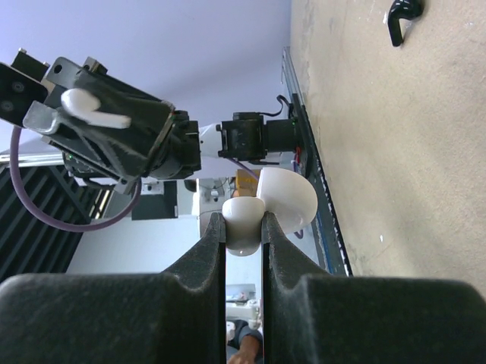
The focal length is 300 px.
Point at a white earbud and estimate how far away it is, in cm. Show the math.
Position in the image: (80, 104)
Endpoints: (89, 123), (100, 101)
Size in the image = √((100 − 89)² + (123 − 101)²) = 25 px
True size ≈ 1.2 cm
Distance = focal length × true size / size in the image = 300 × 1.2 / 25 = 14.4 cm
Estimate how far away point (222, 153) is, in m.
0.540
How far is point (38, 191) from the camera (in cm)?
268.9
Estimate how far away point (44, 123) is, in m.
0.215
